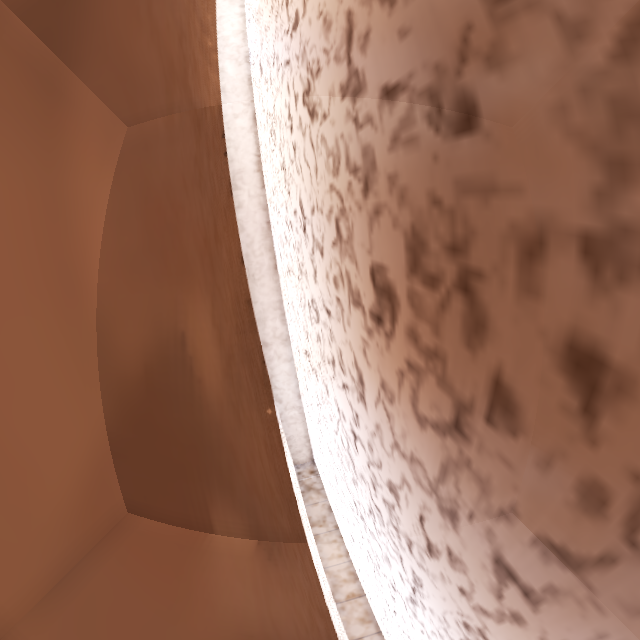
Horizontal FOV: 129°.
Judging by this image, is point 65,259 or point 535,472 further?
point 535,472

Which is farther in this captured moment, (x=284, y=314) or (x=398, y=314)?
(x=284, y=314)

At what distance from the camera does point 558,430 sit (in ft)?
0.218

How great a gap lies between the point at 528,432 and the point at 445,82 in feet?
0.456

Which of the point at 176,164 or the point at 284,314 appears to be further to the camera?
the point at 284,314

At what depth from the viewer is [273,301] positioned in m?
1.011

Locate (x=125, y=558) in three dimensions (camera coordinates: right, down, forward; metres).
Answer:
(-0.029, 0.036, 0.024)

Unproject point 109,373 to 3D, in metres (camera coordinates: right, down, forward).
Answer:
(-0.038, 0.010, 0.041)

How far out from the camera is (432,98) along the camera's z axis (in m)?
0.088

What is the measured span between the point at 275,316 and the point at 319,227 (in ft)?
2.421

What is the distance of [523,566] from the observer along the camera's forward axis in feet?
0.236

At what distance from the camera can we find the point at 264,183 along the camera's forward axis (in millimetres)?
868

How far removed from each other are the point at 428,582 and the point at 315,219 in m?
0.416

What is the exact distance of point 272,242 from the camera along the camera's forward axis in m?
0.942

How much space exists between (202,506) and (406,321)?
5.64 inches

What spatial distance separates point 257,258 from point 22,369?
0.969 m

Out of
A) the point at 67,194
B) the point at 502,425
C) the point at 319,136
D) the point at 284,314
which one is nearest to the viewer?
the point at 67,194

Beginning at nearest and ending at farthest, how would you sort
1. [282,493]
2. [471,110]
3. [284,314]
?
1. [471,110]
2. [282,493]
3. [284,314]

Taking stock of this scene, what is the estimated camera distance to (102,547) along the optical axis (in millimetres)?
21

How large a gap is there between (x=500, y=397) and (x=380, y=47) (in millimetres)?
184

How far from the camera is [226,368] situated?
17.2 cm

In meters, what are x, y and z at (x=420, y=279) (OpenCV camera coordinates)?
(0.052, -0.021, 0.141)

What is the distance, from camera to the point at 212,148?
30.5 centimetres
